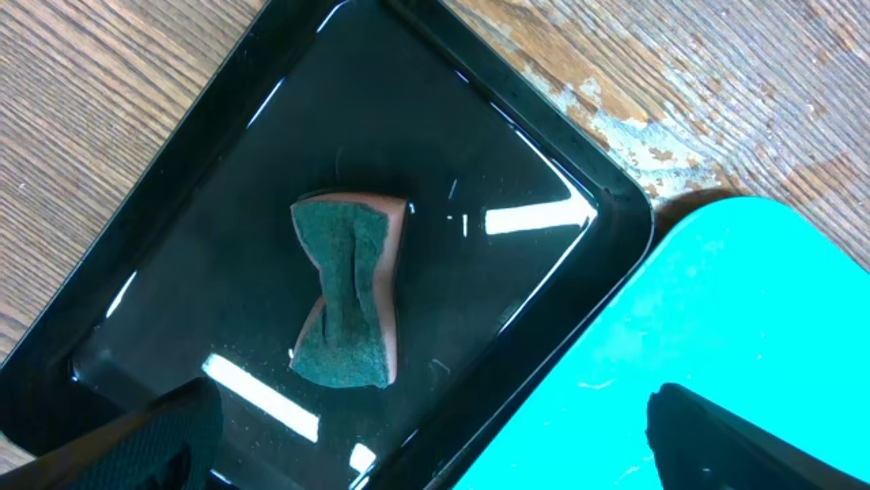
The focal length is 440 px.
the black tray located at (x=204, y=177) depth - 21.8 centimetres
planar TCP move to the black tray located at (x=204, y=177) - left 11.5 centimetres, up 0.7 centimetres
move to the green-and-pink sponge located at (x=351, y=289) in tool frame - left 4.0 centimetres, down 3.8 centimetres, forward 10.8 centimetres
